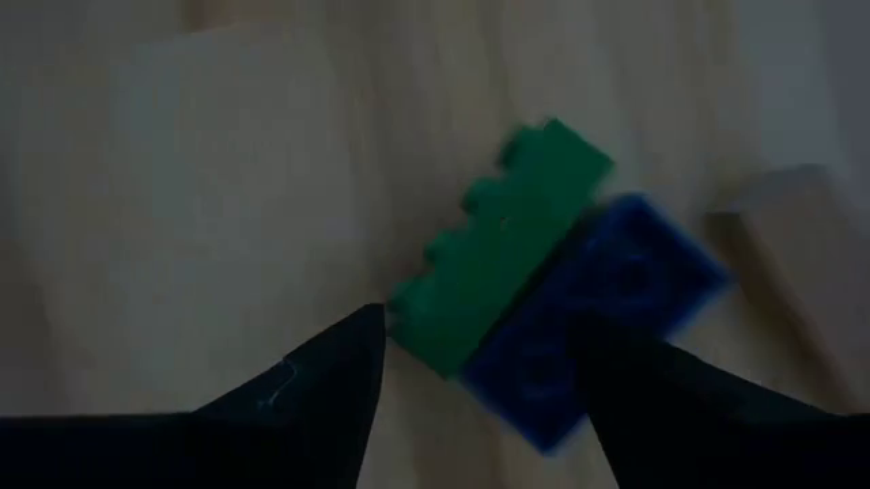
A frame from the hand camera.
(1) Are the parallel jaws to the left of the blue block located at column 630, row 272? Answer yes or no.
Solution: yes
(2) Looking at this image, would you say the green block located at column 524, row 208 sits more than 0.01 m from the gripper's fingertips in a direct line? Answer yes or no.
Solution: yes
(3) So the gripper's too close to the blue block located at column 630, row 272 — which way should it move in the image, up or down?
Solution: down
